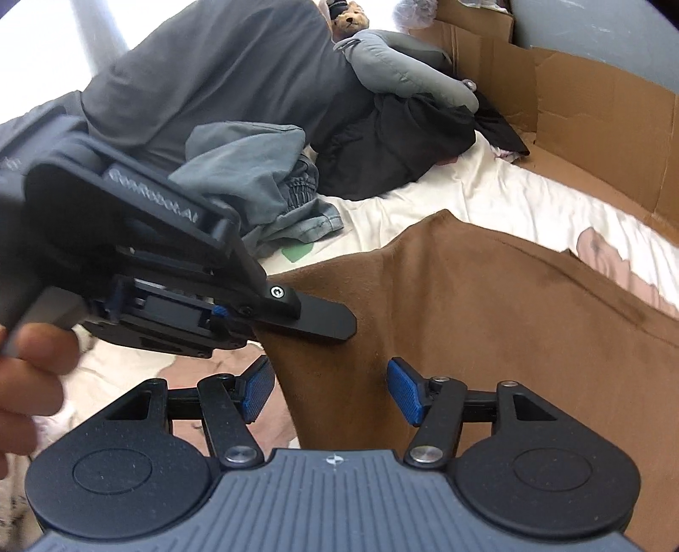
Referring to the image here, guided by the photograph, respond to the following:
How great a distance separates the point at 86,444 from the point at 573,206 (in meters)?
0.53

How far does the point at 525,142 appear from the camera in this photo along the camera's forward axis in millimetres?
539

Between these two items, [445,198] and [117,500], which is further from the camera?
[445,198]

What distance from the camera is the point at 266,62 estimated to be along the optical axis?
486 millimetres

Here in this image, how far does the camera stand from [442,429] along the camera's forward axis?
0.220ft

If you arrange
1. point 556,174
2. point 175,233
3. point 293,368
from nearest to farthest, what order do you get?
1. point 175,233
2. point 293,368
3. point 556,174

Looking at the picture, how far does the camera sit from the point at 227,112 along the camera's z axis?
513 millimetres

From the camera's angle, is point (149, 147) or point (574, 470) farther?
point (149, 147)

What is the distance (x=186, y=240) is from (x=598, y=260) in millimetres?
410

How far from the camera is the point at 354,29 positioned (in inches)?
20.82

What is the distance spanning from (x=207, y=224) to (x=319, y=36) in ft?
2.12

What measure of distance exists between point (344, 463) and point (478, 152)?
0.52 metres

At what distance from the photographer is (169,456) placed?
0.05 m

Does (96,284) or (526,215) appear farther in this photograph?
(526,215)

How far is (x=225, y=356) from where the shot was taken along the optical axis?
0.33 m

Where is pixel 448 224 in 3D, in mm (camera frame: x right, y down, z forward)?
(139, -80, 360)

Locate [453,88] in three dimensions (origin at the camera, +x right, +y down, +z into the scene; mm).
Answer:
(217, -370, 457)

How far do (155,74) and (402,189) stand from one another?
534mm

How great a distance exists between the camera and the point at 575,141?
16.83 inches

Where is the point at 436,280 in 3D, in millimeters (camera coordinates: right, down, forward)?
(106, -9, 314)

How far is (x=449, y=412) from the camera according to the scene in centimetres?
7.5

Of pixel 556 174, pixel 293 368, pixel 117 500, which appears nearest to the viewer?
pixel 117 500

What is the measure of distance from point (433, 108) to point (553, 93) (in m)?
0.29
